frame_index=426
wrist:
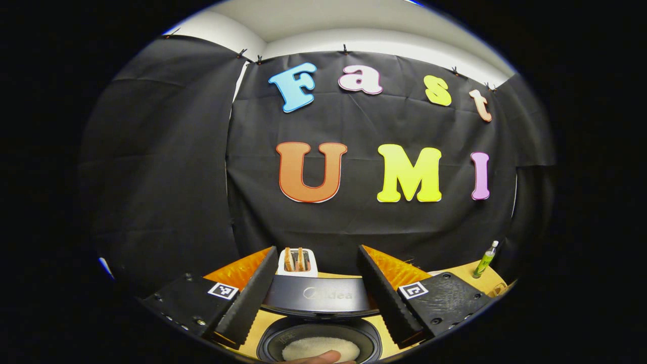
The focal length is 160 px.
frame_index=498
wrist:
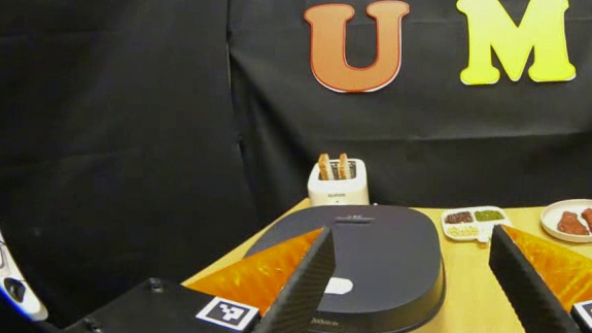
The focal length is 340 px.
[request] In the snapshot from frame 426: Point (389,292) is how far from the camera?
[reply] 6.9 cm.
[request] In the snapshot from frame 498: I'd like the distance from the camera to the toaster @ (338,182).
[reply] 66.1 cm.
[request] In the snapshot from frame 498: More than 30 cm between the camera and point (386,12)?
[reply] Yes.
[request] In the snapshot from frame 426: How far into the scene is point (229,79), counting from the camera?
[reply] 57.1 cm.
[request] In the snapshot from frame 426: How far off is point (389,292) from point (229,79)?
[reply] 101.0 cm.
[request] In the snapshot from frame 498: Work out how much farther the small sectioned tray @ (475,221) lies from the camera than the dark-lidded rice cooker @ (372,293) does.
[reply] 41.0 cm.
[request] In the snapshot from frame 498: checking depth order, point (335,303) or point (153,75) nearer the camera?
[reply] Point (335,303).
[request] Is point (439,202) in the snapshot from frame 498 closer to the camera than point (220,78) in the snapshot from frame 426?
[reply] No.
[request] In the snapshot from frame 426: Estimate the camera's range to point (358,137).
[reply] 69.6 cm.
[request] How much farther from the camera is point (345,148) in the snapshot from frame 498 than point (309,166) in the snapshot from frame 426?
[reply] 25.8 cm.
